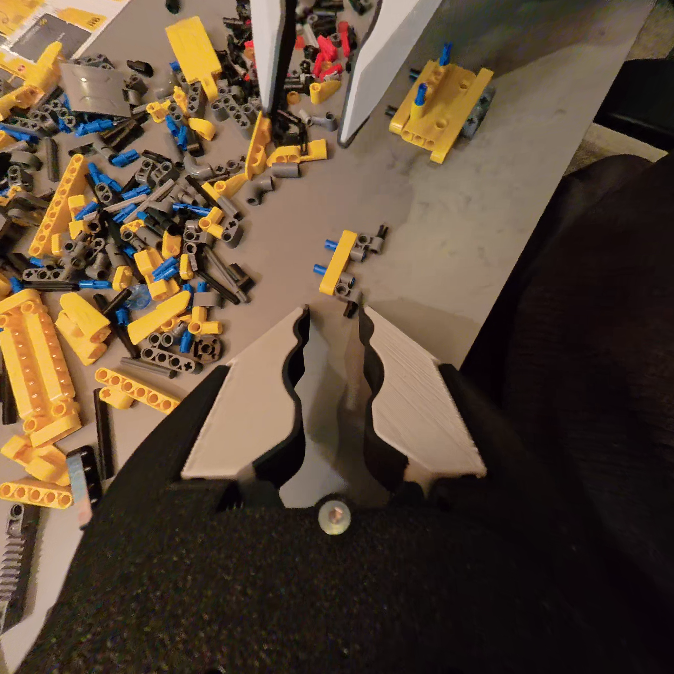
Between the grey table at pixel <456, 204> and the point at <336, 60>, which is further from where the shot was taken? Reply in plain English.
For the point at <336, 60> versus the grey table at pixel <456, 204>, the deeper object is the point at <336, 60>.
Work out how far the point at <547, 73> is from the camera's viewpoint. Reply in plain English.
The point at <547, 73> lies at roughly 7.2in from the camera.
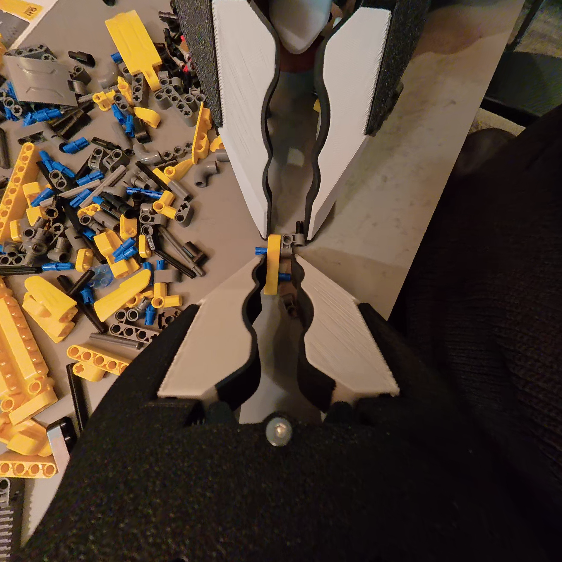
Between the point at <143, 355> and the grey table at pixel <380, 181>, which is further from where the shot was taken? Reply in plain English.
For the grey table at pixel <380, 181> versus the point at <143, 355>, the deeper object is the grey table at pixel <380, 181>.
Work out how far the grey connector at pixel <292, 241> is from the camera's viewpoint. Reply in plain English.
The grey connector at pixel <292, 241> lies at roughly 6.1in from the camera.
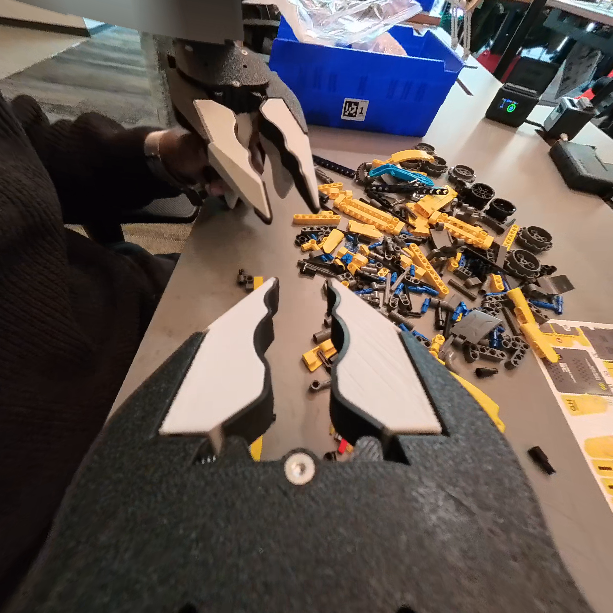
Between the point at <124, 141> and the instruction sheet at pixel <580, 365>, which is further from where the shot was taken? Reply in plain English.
For the instruction sheet at pixel <580, 365> versus the point at <124, 141>, the deeper object is the point at <124, 141>.
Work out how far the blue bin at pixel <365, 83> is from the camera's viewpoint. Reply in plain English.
The blue bin at pixel <365, 83> lies at roughly 15.5in from the camera.
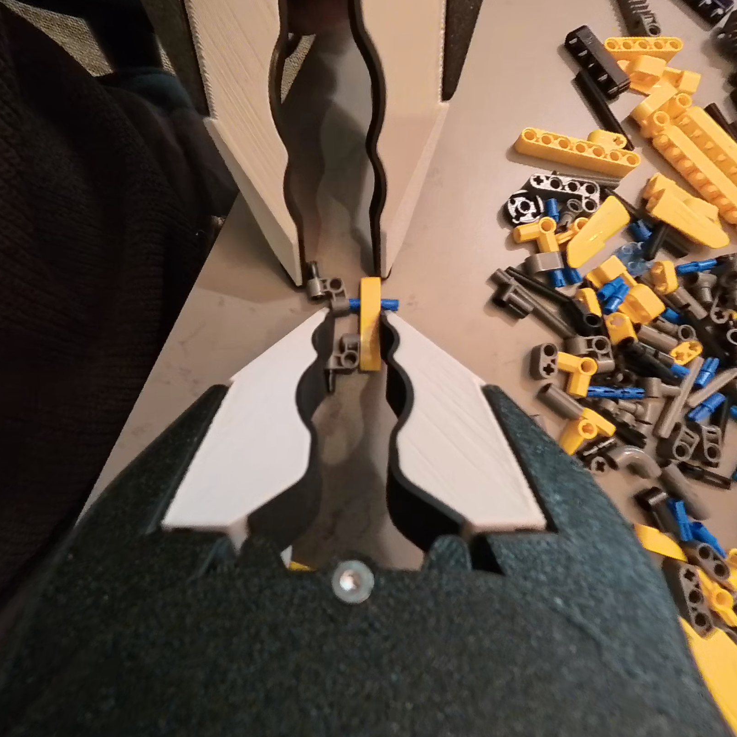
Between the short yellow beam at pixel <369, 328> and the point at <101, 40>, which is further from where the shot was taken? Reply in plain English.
For the point at <101, 40> versus the short yellow beam at pixel <369, 328>, the deeper object is the point at <101, 40>.
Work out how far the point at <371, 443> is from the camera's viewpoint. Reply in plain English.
The point at <371, 443> lies at roughly 5.9in from the camera.
